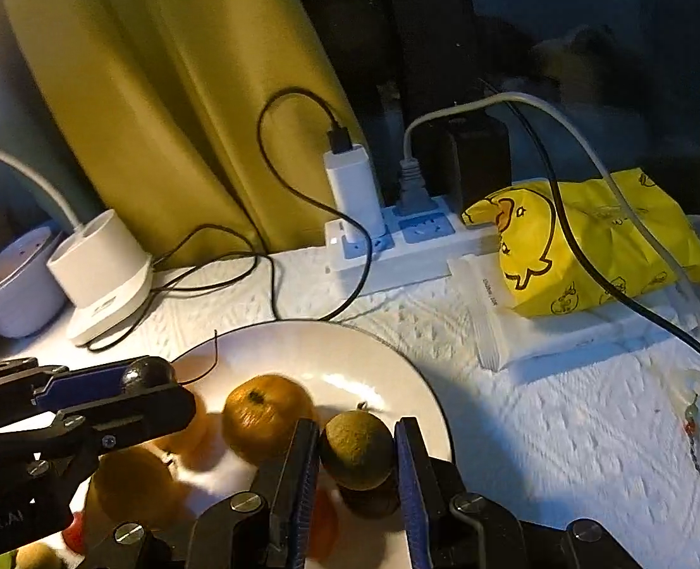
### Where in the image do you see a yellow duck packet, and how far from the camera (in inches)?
601,247, 6 in

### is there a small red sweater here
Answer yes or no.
No

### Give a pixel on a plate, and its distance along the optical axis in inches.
410,392, 6 in

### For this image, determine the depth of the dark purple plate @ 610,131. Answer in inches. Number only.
Can't see any dark purple plate

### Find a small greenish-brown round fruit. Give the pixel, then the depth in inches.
357,449, 4 in

